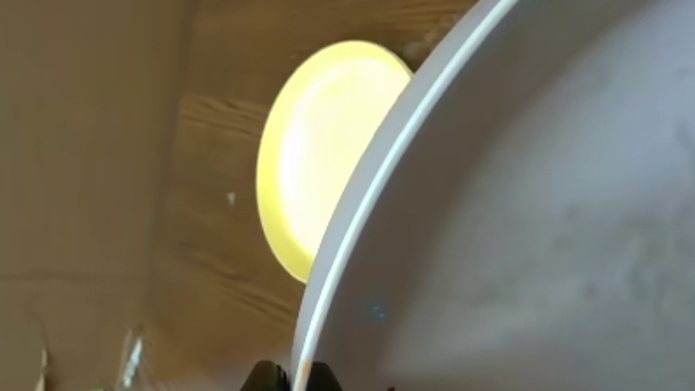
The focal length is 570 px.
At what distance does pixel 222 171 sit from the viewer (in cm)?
58.3

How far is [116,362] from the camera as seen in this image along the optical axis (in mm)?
681

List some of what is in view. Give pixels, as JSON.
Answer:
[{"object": "white plate", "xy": [605, 224]}]

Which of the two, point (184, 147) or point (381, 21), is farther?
point (184, 147)

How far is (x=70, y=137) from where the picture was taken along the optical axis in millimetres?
590

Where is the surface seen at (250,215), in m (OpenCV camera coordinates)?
(-0.094, 0.019, 0.541)

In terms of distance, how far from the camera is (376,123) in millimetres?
426

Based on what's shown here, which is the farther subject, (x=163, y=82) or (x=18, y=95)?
(x=163, y=82)

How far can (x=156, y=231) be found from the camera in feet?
2.23

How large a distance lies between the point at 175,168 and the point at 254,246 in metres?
0.19

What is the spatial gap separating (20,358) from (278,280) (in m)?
0.34

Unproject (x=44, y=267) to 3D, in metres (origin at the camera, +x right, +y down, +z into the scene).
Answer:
(-0.336, 0.081, 0.600)

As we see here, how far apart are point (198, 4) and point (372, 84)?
32.7 centimetres

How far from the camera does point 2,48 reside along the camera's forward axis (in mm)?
529

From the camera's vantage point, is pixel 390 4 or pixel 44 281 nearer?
pixel 390 4

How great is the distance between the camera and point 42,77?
559mm

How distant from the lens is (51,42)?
0.56 m

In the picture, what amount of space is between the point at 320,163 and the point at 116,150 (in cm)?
29.2
